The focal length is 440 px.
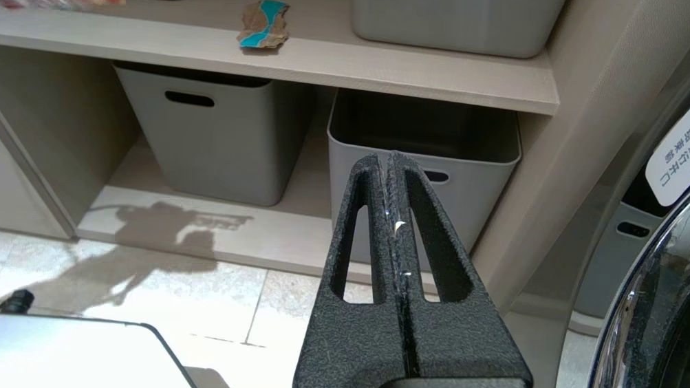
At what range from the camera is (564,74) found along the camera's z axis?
47.5 cm

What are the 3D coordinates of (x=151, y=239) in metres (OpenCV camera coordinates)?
(-0.359, 0.084, 0.837)

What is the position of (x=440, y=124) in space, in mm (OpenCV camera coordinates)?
(174, -126, 814)

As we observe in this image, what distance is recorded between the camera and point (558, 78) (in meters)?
0.490

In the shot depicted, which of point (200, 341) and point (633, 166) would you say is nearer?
point (633, 166)

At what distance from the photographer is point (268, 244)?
2.754ft

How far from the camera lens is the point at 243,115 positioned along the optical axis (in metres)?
0.692

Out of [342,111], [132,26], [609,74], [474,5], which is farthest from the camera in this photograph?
[342,111]

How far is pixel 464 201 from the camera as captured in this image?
25.25 inches

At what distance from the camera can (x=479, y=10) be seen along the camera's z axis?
0.479 meters

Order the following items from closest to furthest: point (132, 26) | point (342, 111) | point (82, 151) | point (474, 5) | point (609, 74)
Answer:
point (609, 74) → point (474, 5) → point (132, 26) → point (342, 111) → point (82, 151)

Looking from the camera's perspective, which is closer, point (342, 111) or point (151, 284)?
point (342, 111)

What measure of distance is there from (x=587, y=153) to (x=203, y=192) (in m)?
0.679

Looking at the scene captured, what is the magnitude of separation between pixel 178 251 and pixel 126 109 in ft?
1.068

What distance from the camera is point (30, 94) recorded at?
66.7 cm

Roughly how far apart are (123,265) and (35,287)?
0.487ft

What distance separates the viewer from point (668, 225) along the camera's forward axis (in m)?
0.265

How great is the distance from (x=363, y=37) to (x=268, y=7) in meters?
0.138

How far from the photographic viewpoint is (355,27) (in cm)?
53.4

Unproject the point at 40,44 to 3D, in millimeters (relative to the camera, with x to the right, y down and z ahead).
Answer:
(-360, -177, 526)

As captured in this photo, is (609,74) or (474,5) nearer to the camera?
(609,74)

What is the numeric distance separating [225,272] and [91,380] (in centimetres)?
37.5

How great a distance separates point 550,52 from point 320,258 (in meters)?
0.509
